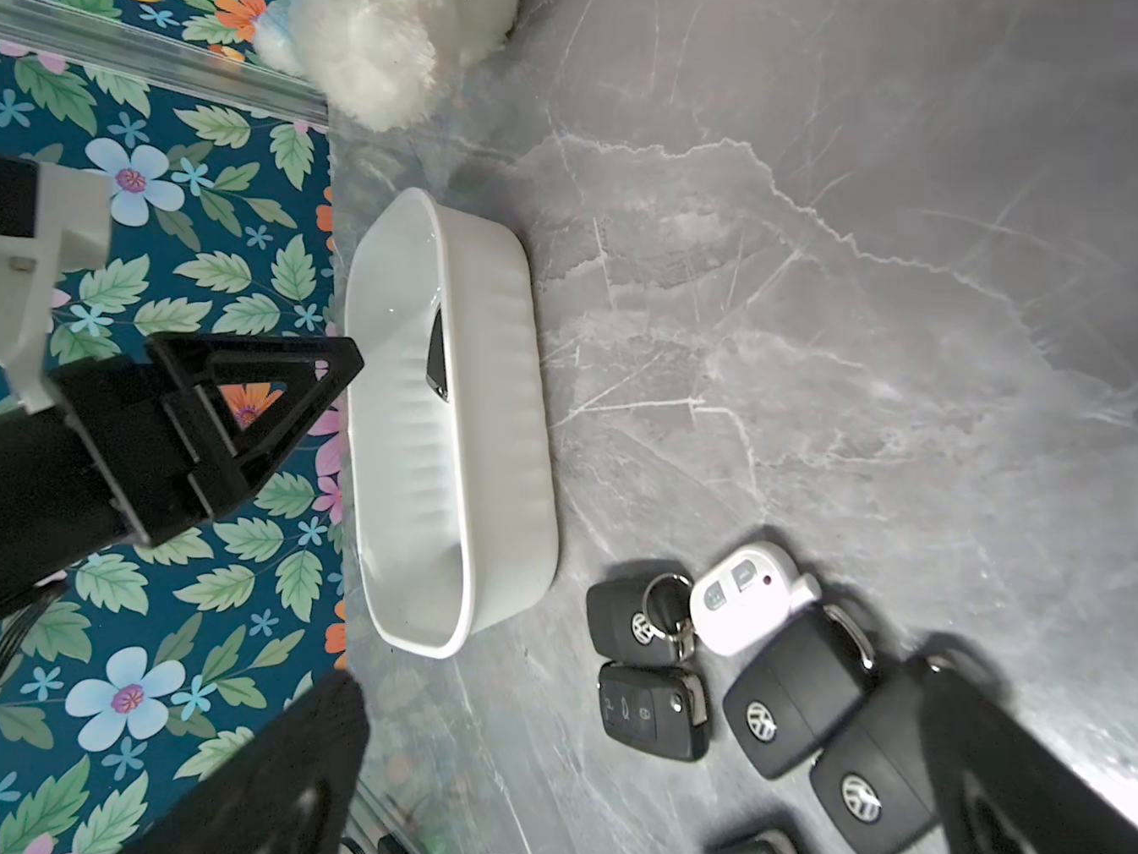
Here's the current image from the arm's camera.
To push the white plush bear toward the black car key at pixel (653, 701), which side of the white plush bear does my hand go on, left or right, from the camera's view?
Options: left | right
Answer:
left
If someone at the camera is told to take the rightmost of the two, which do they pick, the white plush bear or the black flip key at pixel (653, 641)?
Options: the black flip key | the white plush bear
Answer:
the black flip key
